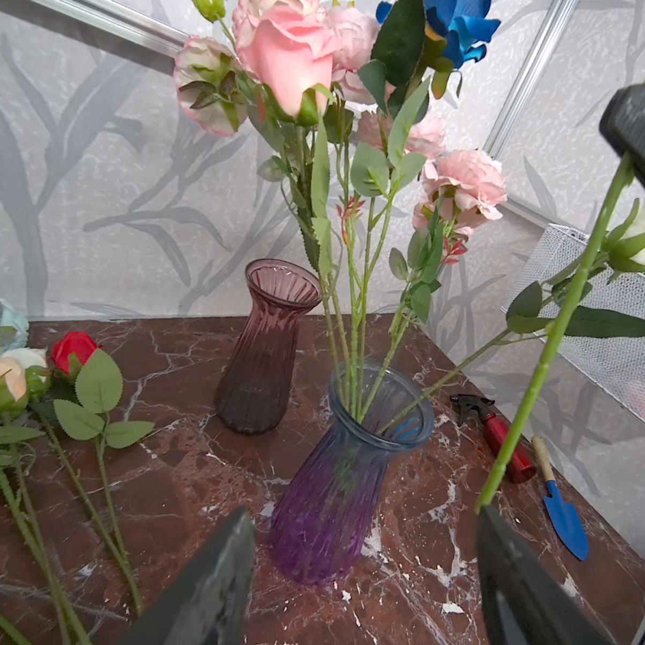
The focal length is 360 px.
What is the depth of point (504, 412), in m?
0.85
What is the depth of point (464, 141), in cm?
81.6
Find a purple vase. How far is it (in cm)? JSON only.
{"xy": [346, 474], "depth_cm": 32.6}
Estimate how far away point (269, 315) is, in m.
0.42
